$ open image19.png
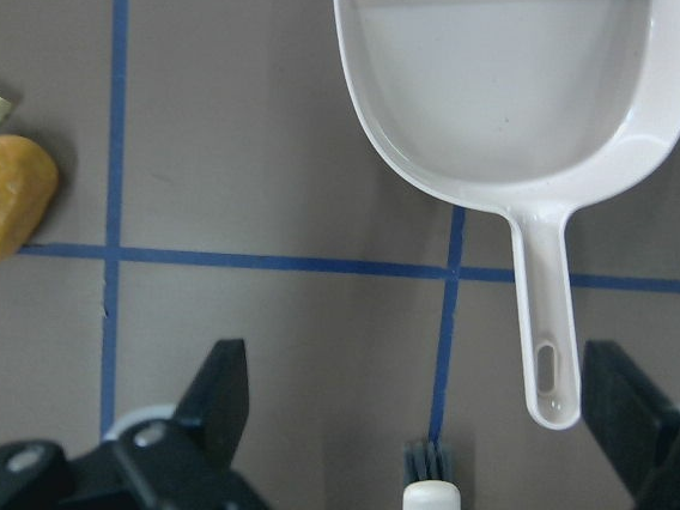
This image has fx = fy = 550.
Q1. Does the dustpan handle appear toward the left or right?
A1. right

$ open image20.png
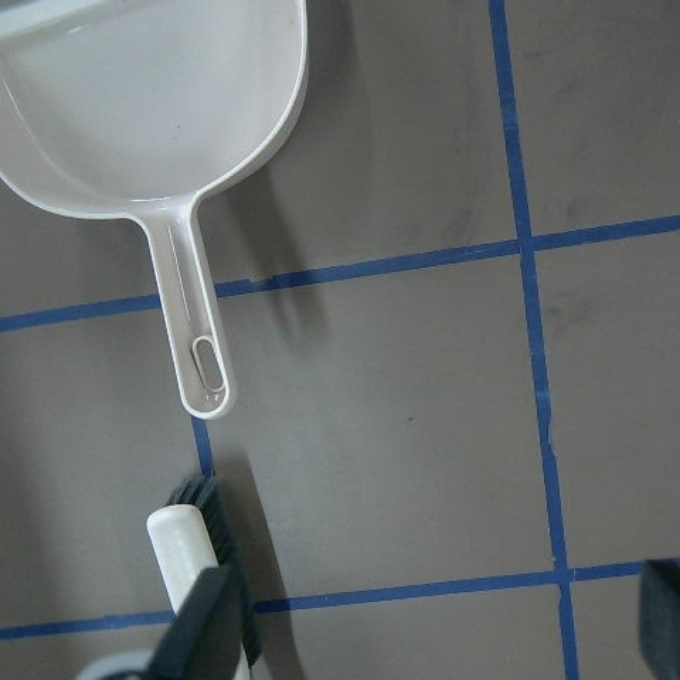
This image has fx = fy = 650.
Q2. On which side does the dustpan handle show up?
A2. left

